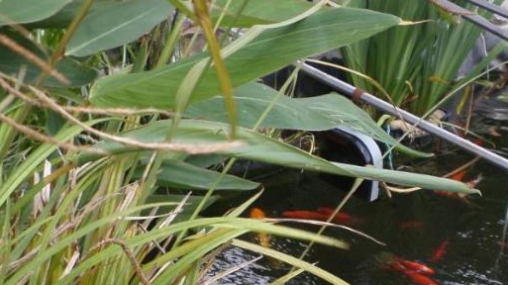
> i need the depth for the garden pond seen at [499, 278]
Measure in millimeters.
Around 2702 mm.
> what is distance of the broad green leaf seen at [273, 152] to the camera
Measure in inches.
Around 49.4 in.
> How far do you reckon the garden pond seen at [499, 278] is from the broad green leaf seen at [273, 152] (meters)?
Around 1.487 m.
